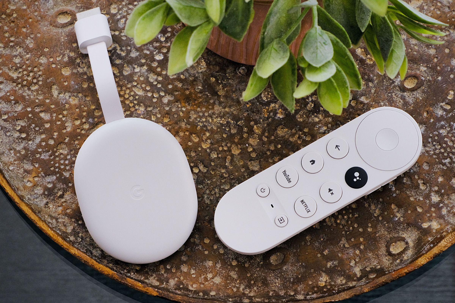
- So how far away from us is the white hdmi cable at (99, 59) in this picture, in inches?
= 9.1
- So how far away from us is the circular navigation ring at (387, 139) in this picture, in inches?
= 9.2
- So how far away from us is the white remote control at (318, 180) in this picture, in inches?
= 9.3
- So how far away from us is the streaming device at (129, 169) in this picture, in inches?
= 9.2
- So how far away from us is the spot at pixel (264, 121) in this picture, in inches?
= 9.6
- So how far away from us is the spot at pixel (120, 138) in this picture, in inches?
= 9.2
